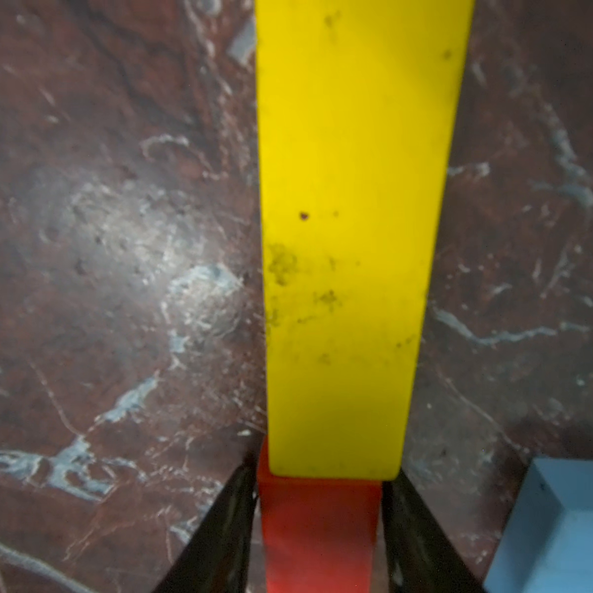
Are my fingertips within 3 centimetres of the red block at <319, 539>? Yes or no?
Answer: Yes.
